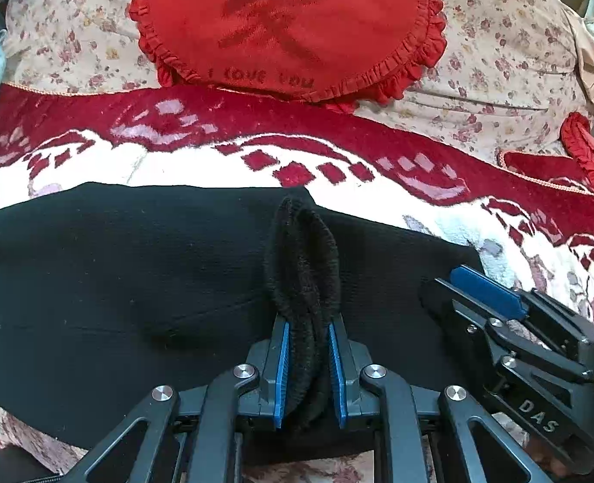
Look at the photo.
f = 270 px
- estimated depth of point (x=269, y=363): 80 mm
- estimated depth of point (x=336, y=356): 85 mm
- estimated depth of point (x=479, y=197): 254 mm
